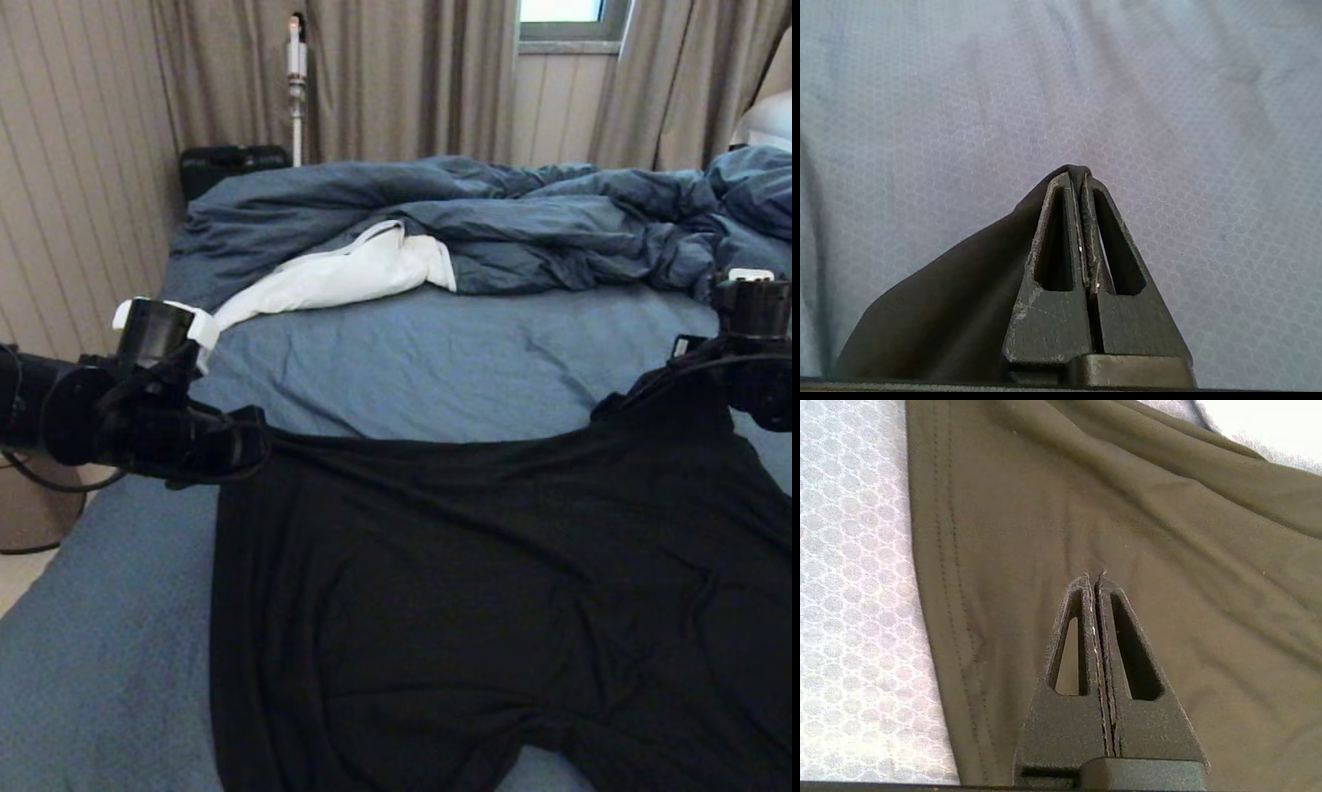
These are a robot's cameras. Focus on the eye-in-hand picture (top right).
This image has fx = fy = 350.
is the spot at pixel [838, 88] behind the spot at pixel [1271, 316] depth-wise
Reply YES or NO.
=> YES
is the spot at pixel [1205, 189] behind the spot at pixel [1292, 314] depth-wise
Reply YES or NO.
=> YES
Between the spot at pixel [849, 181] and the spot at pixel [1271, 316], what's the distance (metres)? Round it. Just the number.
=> 0.28
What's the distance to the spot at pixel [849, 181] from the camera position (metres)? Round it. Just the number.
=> 0.23
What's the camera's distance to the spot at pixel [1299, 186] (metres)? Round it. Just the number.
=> 0.25
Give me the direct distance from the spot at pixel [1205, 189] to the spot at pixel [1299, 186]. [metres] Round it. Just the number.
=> 0.07
